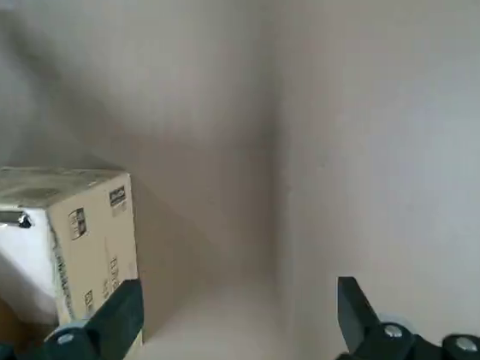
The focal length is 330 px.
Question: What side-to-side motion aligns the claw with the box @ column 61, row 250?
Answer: Left 23.5 cm.

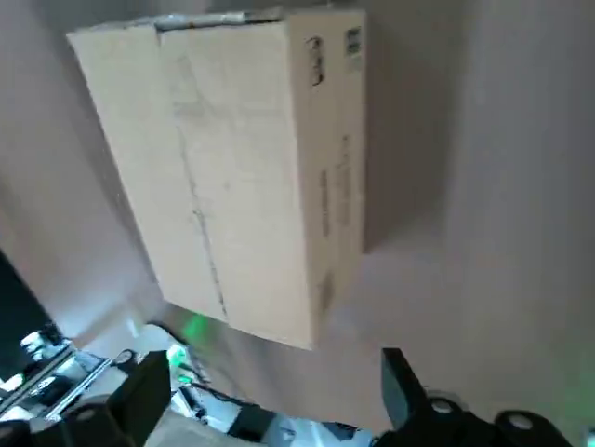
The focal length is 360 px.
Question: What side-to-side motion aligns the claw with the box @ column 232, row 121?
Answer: Left 4.8 cm.

